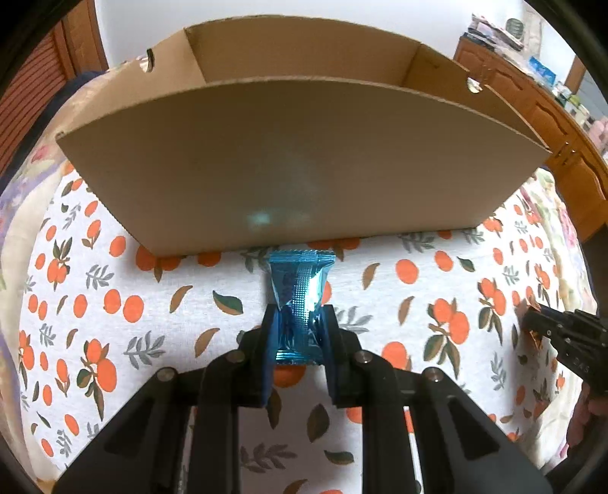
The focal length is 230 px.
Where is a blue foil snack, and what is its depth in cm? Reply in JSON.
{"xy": [298, 273], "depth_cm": 12.1}
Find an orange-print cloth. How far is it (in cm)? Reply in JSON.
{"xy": [108, 312], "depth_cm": 13.2}
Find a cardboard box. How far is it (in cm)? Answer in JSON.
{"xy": [266, 129], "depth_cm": 7.4}
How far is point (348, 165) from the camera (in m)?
0.099
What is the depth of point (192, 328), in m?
0.138
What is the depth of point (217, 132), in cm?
7.1
